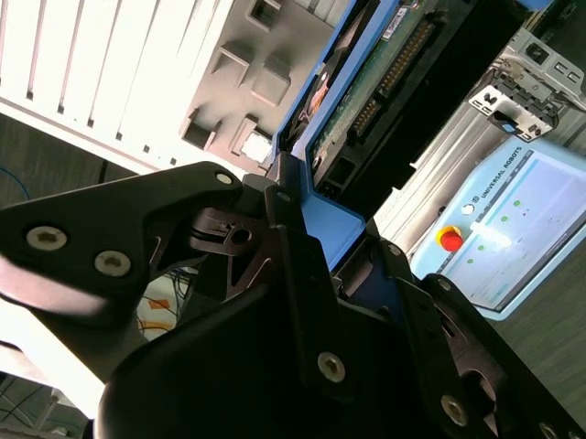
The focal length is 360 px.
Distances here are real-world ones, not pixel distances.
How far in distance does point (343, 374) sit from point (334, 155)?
8.1 cm

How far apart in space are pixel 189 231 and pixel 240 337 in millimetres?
46

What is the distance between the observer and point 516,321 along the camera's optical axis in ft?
6.02

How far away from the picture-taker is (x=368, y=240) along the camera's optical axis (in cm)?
13.6

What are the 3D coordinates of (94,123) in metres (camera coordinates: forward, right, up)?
(0.495, -0.271, 0.129)

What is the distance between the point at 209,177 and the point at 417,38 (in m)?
0.08

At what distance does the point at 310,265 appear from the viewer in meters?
0.09

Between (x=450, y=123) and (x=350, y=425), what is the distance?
0.50 m

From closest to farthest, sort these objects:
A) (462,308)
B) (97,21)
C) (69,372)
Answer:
(69,372)
(462,308)
(97,21)

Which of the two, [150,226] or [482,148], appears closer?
[150,226]

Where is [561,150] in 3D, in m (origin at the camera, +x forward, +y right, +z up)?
(0.467, 0.352, 0.087)

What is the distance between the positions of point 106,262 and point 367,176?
0.295 ft

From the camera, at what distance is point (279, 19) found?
420 mm

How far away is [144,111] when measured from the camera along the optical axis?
0.48m

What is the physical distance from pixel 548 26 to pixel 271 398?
52.4cm

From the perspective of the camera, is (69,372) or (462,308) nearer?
(69,372)

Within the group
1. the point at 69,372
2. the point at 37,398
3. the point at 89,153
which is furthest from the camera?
the point at 37,398

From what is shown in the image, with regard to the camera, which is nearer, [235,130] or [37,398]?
[235,130]

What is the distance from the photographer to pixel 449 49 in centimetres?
10.7

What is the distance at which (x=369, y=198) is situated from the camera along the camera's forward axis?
0.13 meters

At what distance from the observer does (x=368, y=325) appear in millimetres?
90

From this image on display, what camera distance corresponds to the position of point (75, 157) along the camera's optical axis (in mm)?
1396

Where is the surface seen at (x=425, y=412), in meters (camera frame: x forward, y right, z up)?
(0.069, 0.026, -0.038)
